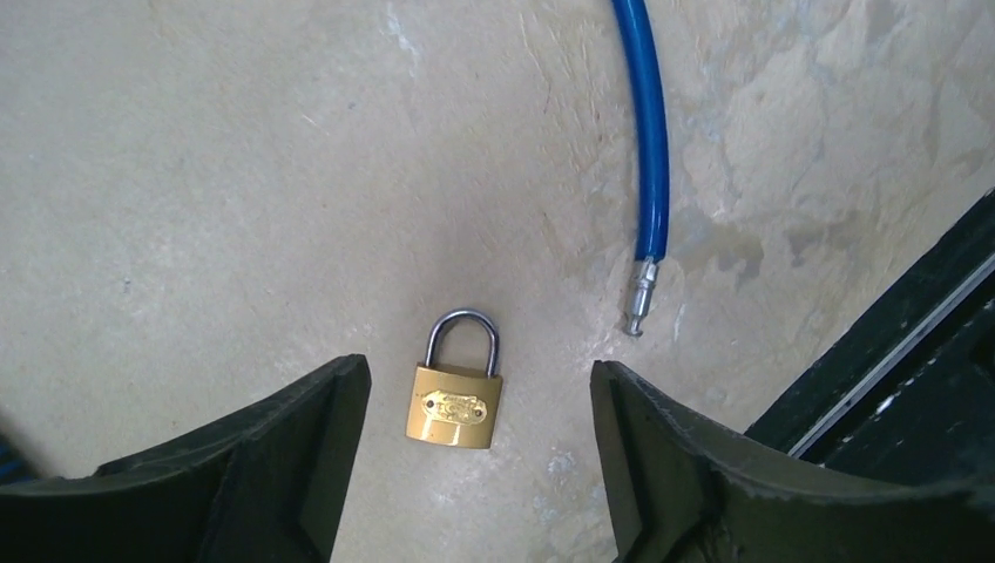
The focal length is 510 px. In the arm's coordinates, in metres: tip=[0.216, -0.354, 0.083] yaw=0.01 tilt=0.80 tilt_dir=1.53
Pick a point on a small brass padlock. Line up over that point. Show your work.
Small brass padlock: pixel (458, 392)
Where the gripper would land: (475, 334)
Offset right in the picture ≈ -0.007 m
Offset up in the picture ≈ -0.022 m
Picture right, in the arm's axes = (cos(yaw), sin(yaw)) = (cos(0.01), sin(0.01)) = (1.000, 0.010)
Picture up, in the arm's axes = (-sin(yaw), cos(yaw)) = (-0.010, 1.000)
Move = offset right × picture right + offset up × picture up = -0.007 × (1.000, 0.010) + (-0.022) × (-0.010, 1.000) = (-0.007, -0.022) m
Target = tip + move = (0.216, -0.354) + (-0.007, -0.022) = (0.209, -0.376) m
Length of the move = √((-0.007)² + (-0.022)²) = 0.023 m
Already lined up (within 0.02 m)? 0.023 ≥ 0.02, so no
